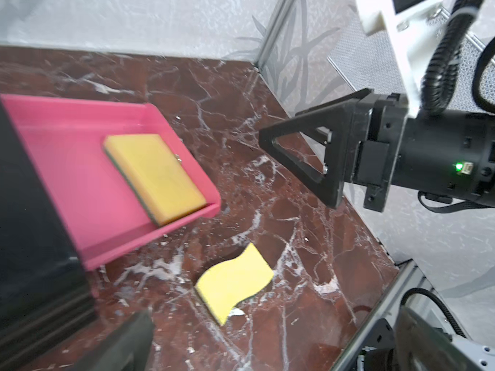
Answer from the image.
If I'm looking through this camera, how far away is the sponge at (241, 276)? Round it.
38 cm
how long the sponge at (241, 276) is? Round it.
11 cm
